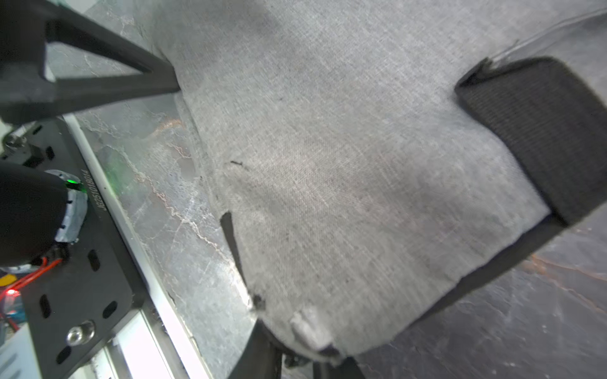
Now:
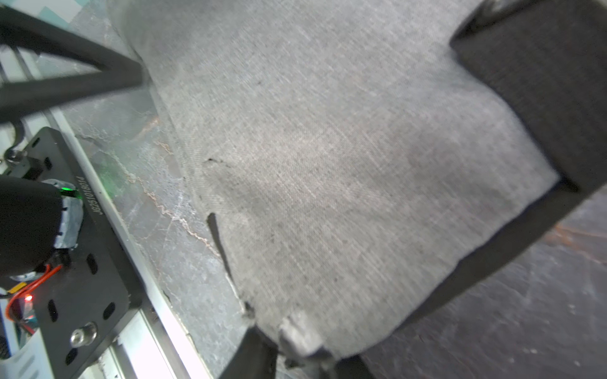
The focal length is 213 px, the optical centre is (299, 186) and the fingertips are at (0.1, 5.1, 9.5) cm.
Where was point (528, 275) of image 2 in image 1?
[509, 297]
